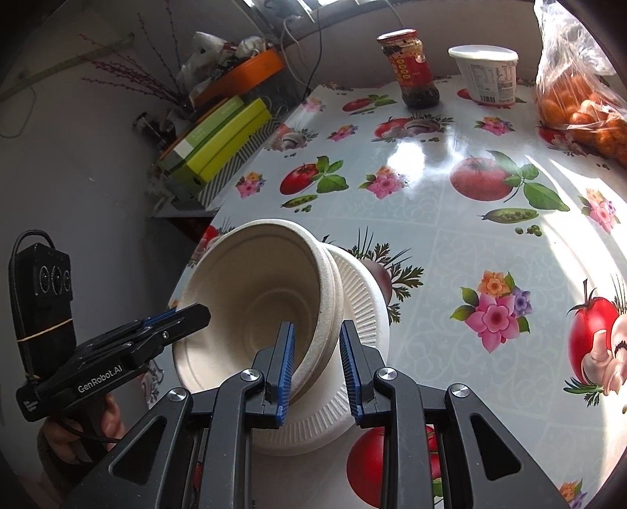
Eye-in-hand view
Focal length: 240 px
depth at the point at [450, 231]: 176 mm
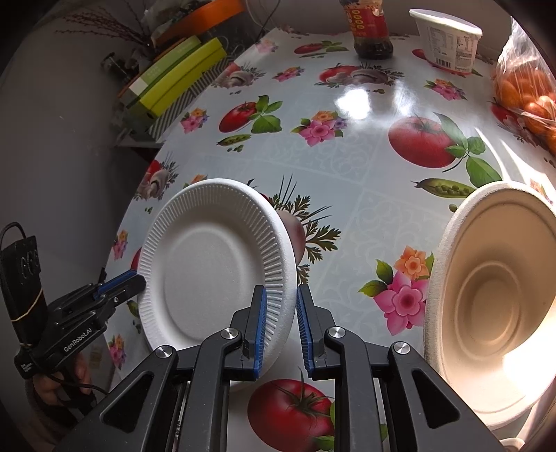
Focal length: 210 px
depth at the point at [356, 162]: 167 mm
